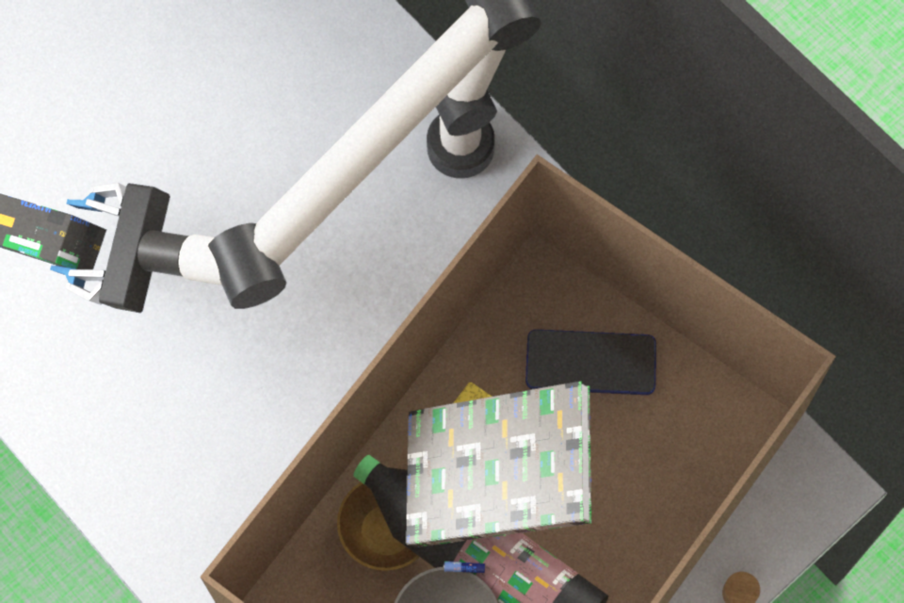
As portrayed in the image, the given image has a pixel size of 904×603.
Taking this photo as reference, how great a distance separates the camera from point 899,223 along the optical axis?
7.110 ft

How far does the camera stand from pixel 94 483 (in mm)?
2396

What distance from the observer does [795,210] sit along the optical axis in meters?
2.366

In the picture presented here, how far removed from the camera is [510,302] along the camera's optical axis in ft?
8.083

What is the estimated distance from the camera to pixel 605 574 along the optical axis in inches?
92.62

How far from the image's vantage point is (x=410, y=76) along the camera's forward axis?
2194 mm

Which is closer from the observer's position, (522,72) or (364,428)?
(364,428)

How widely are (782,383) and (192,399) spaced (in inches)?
27.39

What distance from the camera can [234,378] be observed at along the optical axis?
2.438 meters

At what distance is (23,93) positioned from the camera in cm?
256.4

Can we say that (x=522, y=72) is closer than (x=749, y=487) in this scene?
No

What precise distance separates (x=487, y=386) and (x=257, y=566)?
0.350 metres

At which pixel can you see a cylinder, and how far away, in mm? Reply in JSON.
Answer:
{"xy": [741, 588], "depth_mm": 2324}

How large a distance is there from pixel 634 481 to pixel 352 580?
348mm

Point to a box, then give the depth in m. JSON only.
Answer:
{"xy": [49, 235], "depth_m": 2.247}

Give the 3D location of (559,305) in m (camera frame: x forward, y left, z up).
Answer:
(2.462, -0.130, -0.005)

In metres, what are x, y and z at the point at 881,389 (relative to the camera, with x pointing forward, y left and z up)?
(2.528, -0.532, -0.109)

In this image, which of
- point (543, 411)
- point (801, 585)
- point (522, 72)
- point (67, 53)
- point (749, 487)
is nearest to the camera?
point (543, 411)

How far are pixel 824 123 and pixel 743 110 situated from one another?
15.9 cm
